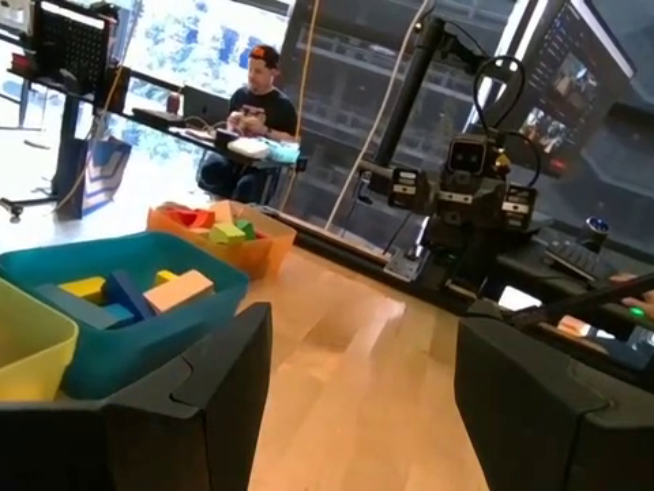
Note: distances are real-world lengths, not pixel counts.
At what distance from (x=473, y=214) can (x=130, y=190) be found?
3239 millimetres

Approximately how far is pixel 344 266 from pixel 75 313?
0.512 metres

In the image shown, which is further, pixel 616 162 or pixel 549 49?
pixel 616 162

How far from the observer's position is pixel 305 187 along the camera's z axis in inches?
141.88

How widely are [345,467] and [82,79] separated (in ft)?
7.861

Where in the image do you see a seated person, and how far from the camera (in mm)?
(255,101), 2627 mm

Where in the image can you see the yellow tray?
(33, 347)

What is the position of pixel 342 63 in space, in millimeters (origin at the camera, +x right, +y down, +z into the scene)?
(116, -1409, 3434)

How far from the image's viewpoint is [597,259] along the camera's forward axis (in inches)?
46.14

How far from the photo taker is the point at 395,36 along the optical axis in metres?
3.347

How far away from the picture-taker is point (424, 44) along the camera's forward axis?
44.25 inches

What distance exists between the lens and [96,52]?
210.0 centimetres

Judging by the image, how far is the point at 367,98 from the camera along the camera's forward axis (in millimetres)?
3453

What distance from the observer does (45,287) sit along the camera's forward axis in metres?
0.323

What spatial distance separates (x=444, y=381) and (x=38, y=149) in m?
4.122

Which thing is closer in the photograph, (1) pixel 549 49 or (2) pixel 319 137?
(1) pixel 549 49

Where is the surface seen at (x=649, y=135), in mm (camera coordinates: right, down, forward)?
(2237, -762, 3155)

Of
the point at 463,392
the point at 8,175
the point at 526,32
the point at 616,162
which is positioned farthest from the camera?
the point at 616,162

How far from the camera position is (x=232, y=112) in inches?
95.46
